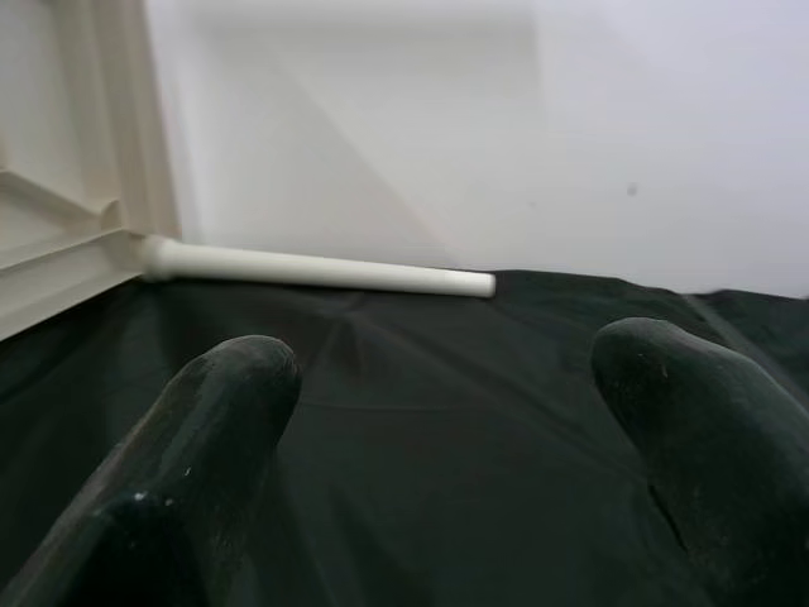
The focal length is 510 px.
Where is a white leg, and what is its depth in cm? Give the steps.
Location: (317, 267)
Opposite edges: (138, 256), (492, 295)
Size in pixels = sqrt((492 - 138)^2 + (295 - 256)^2) = 356 px
True size: about 38.3 cm
Distance = focal length * true size / size in pixels = 510 * 38.3 / 356 = 54.9 cm
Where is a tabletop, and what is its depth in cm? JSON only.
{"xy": [77, 191], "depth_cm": 45.6}
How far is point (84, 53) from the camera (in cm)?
43.3
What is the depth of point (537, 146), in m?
0.54
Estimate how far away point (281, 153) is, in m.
0.56
